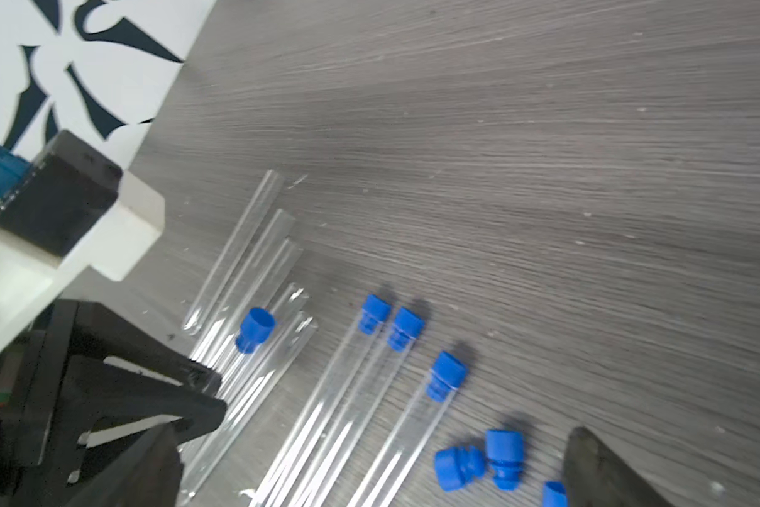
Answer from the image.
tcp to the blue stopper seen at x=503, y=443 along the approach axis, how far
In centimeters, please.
around 5.6 cm
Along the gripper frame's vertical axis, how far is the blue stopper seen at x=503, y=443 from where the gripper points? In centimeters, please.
down: 7.7 cm
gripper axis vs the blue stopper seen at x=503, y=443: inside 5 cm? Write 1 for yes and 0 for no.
0
